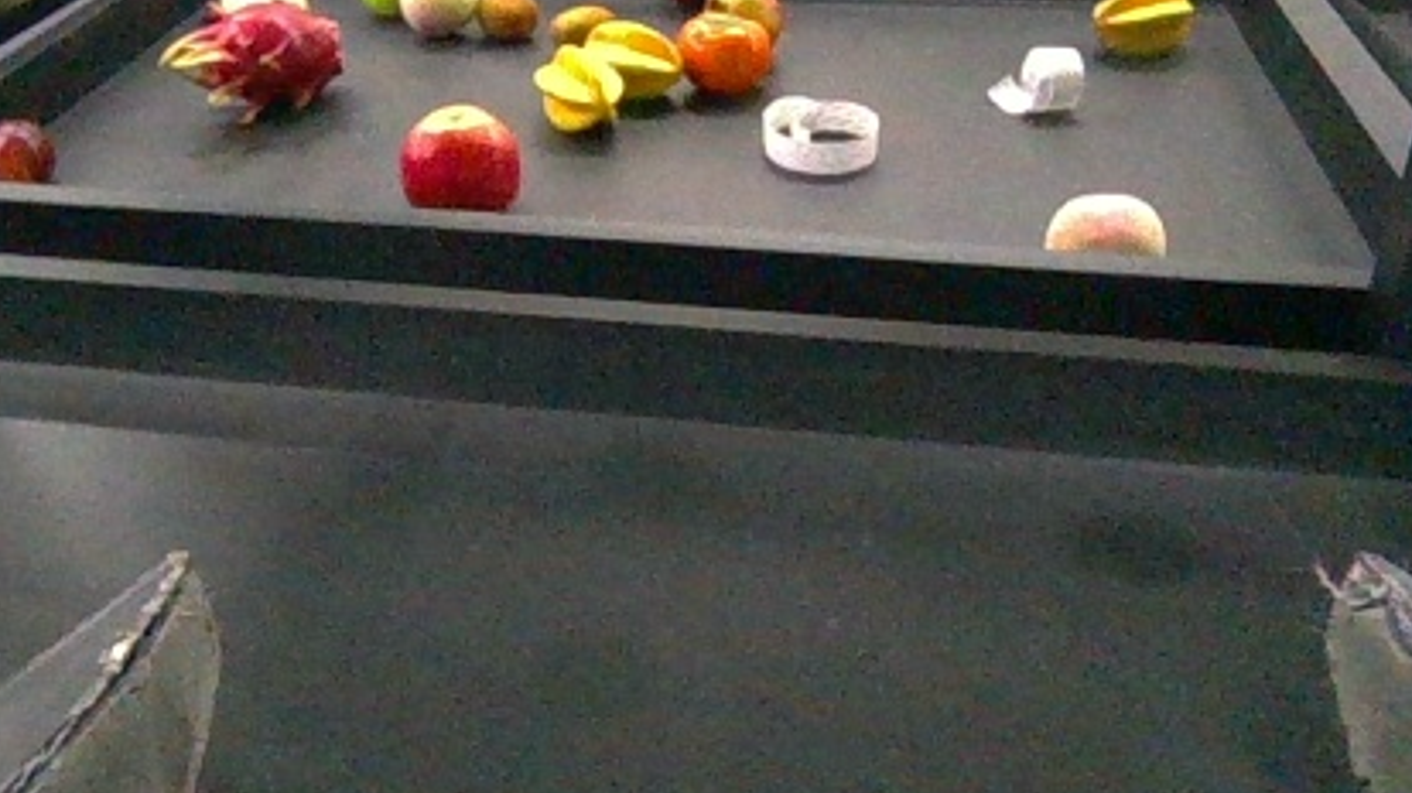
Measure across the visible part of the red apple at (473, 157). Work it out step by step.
Actual size ≈ 9.1 cm
Opposite edges: (401, 157), (517, 157)
Apparent size = 517 - 401 = 116 px
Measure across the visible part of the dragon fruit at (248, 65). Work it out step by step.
Actual size ≈ 12.4 cm
Opposite edges: (210, 101), (309, 11)
Apparent size = sqrt((309 - 210)^2 + (101 - 11)^2) = 134 px
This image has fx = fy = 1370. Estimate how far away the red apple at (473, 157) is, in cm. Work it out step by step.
Depth = focal length * actual size / apparent size = 1370 * 9.1 / 116 = 107.5 cm
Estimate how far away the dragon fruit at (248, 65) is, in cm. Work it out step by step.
Depth = focal length * actual size / apparent size = 1370 * 12.4 / 134 = 126.8 cm
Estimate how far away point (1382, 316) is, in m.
0.808
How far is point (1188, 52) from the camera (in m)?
1.372
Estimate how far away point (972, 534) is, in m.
0.757
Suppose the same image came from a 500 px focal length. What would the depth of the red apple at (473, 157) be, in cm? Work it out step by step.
Depth = focal length * actual size / apparent size = 500 * 9.1 / 116 = 39.2 cm
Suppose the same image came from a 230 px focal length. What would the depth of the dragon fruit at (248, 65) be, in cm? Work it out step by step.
Depth = focal length * actual size / apparent size = 230 * 12.4 / 134 = 21.3 cm
